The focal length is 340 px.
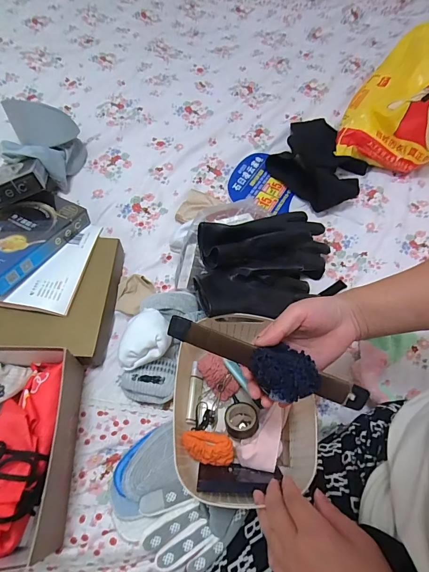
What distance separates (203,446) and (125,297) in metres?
0.264

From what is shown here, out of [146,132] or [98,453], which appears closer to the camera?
[98,453]

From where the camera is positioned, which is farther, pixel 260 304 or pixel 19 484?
pixel 260 304

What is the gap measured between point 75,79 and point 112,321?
0.638 metres

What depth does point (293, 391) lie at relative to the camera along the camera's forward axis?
1.064ft

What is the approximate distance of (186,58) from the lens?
36.18 inches

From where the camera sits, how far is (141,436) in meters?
0.464

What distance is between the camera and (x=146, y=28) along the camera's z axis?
3.257 feet

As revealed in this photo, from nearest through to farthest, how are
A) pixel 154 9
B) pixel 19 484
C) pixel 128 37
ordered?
pixel 19 484 → pixel 128 37 → pixel 154 9

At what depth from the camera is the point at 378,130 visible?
673 millimetres

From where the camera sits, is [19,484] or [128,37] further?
[128,37]

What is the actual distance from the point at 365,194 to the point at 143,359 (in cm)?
54.1

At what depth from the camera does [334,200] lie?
66.1 cm

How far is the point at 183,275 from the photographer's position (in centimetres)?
53.8

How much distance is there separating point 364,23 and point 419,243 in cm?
88.0

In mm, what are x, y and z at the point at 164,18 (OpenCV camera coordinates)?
(-154, -832, 1051)

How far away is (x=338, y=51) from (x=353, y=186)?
1.787 ft

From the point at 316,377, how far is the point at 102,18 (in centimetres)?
121.7

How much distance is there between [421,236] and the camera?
647 millimetres

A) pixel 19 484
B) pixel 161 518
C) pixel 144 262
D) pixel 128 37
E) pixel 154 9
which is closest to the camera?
pixel 19 484

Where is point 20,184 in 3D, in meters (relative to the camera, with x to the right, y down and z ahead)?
(-0.299, -0.157, 0.520)

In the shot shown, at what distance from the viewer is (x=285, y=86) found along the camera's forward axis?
2.802 feet

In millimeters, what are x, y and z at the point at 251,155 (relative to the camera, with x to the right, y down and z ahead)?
(79, -278, 719)
